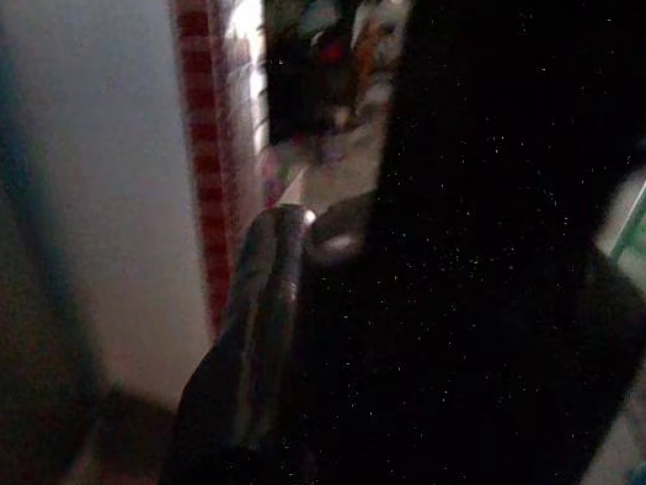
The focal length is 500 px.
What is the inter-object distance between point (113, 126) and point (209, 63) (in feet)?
0.60

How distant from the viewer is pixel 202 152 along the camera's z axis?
704 mm

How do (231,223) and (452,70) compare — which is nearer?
(452,70)

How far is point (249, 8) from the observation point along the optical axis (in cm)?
69.7

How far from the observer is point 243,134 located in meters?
0.73

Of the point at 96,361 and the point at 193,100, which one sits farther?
the point at 96,361

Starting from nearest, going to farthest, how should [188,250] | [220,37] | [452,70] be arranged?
1. [452,70]
2. [220,37]
3. [188,250]

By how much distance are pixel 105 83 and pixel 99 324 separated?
1.449 ft

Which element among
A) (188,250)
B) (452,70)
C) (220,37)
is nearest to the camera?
(452,70)

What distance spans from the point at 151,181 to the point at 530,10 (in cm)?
75.3

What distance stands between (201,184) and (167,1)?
0.784ft

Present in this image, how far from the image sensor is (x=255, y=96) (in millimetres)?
759

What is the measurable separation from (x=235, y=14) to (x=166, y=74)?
0.12 meters

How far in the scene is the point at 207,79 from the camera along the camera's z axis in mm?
656

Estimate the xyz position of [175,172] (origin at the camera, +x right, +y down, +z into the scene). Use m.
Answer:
(-0.216, -0.101, 0.730)

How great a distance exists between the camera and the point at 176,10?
62.3 cm

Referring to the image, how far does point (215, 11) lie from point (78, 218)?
0.41 metres

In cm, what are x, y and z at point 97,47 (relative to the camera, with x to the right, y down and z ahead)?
(-30.3, -26.2, 66.9)

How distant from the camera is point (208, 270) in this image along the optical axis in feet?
2.60

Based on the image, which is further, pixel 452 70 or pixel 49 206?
pixel 49 206

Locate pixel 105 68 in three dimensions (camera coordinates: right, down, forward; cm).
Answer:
(-29.7, -23.8, 67.9)

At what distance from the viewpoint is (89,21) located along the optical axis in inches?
25.75

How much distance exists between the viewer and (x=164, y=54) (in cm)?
65.3
